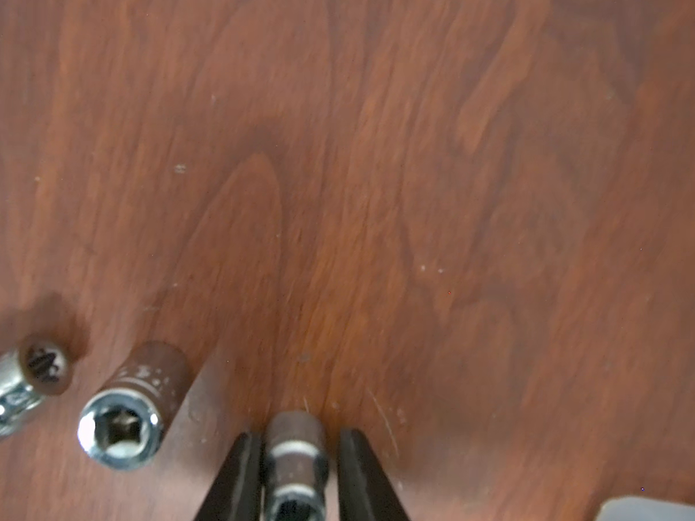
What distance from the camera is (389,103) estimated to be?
0.282ft

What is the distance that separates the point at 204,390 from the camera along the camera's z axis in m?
0.094

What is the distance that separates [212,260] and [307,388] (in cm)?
3.8

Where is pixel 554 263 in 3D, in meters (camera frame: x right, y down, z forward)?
(0.050, 0.000, 0.101)

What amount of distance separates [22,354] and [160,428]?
3.6cm

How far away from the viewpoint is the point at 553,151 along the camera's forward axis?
95 millimetres

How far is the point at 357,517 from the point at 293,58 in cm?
8.6

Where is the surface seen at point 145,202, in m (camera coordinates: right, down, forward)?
(-0.045, -0.012, 0.082)

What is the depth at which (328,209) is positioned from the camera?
89 millimetres

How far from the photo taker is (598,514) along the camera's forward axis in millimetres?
118

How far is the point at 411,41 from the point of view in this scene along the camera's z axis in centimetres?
8.4

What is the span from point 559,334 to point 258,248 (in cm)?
7.8

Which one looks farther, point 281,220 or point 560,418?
point 560,418

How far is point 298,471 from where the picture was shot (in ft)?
0.273

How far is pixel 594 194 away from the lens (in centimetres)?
9.9

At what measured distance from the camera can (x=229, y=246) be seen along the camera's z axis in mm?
87

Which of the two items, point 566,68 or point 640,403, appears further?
point 640,403

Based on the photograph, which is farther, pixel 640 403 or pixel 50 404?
pixel 640 403

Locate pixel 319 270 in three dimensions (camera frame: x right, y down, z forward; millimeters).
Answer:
(-7, 2, 92)

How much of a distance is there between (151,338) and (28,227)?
0.036m

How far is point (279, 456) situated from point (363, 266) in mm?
44
